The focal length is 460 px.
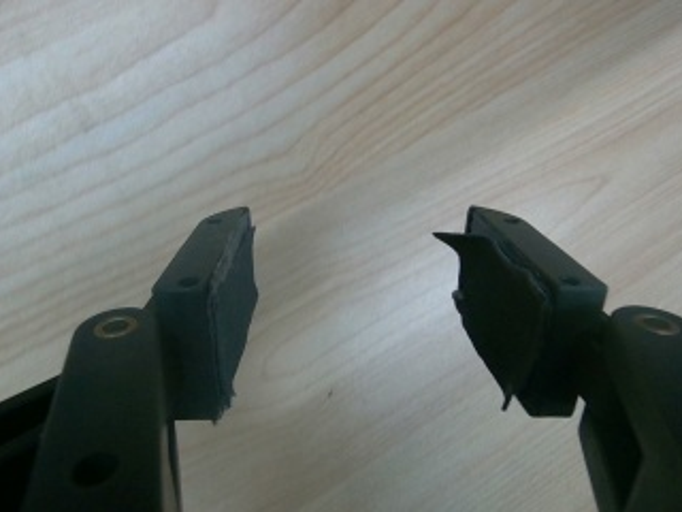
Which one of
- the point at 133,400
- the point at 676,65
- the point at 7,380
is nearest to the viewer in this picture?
the point at 133,400

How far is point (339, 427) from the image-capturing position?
0.164 meters

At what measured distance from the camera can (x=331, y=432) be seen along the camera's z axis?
0.163m

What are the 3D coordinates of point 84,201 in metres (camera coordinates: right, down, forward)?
(-0.085, -0.018, 0.150)

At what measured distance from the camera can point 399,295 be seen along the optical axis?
0.556 ft

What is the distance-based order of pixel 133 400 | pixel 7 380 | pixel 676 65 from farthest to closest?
pixel 676 65
pixel 7 380
pixel 133 400

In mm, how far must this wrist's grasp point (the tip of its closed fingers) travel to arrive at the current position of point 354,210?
61

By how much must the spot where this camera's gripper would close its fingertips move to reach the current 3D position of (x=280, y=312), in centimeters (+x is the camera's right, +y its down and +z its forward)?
(-2.3, 2.4, 5.3)

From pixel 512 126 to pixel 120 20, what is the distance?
14.7cm

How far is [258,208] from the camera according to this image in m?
0.161

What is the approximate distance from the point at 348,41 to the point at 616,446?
15.1cm

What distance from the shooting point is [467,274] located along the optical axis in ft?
0.372

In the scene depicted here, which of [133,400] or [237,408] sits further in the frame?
[237,408]

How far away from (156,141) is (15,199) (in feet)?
0.158

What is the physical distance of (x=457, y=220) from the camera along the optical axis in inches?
6.88

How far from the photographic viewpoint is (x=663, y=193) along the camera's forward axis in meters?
0.192

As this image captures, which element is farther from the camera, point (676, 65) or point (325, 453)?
point (676, 65)

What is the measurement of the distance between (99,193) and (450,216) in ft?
0.406

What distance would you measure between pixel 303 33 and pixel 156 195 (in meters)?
0.078

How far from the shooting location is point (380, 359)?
16.7cm

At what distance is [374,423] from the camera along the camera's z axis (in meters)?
0.166

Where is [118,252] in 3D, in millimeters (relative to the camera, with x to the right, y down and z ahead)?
(-74, -1, 152)

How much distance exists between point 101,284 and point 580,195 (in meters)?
0.181

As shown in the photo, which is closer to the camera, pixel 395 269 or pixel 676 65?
pixel 395 269

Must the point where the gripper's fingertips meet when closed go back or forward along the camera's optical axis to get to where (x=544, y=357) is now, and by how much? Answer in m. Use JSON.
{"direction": "back", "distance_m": 0.025}

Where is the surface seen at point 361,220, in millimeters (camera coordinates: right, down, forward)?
(7, -13, 167)

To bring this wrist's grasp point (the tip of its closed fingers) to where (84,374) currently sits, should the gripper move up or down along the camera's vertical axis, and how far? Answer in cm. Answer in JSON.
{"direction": "down", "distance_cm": 2.1}
